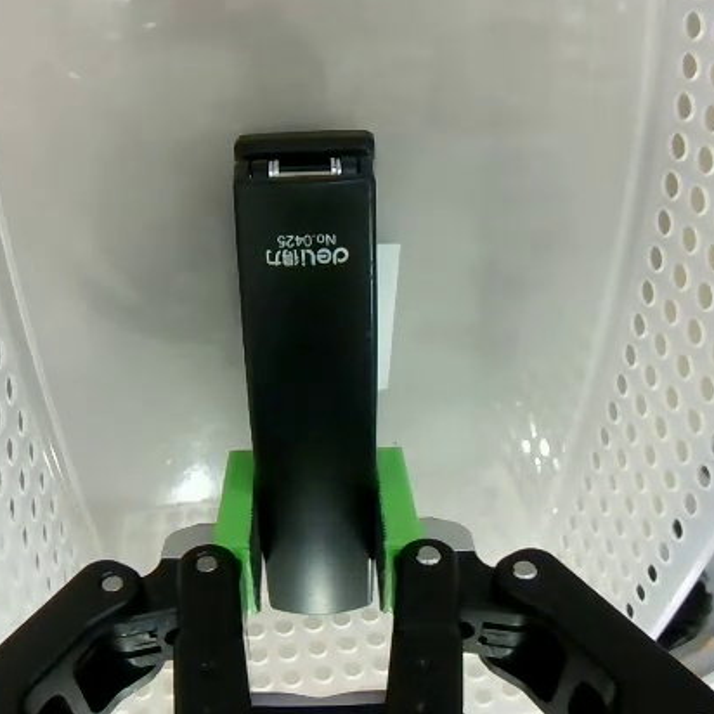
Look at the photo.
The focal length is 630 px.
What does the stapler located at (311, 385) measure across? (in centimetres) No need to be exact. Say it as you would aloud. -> Three centimetres.
